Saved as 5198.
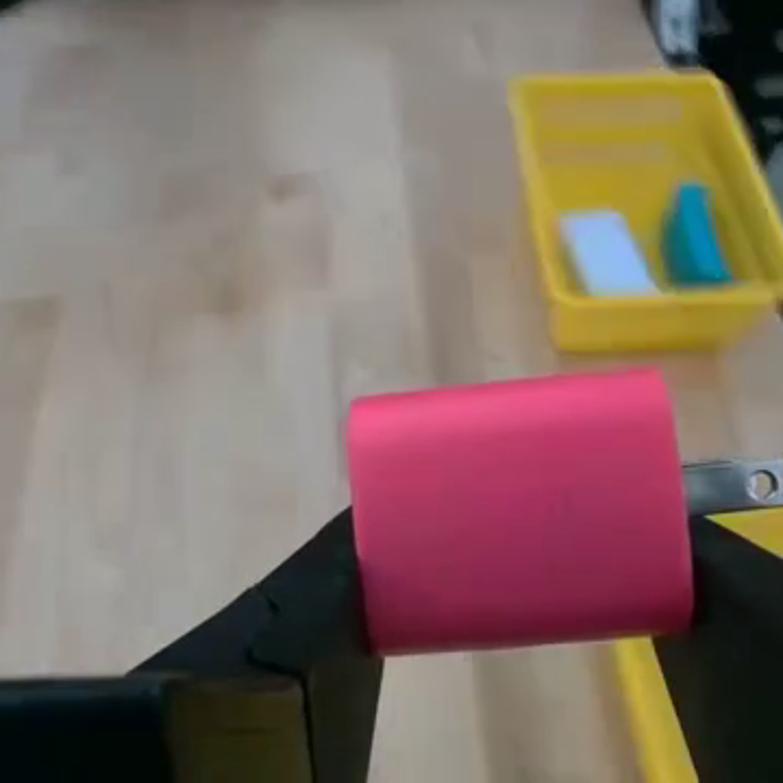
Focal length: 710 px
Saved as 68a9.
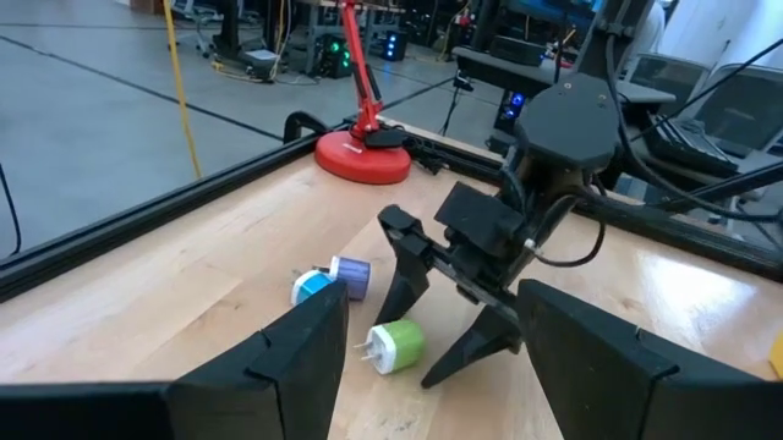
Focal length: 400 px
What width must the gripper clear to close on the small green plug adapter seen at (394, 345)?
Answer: 4.4 cm
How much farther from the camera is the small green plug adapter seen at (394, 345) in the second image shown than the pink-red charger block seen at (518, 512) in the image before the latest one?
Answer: 20.2 cm
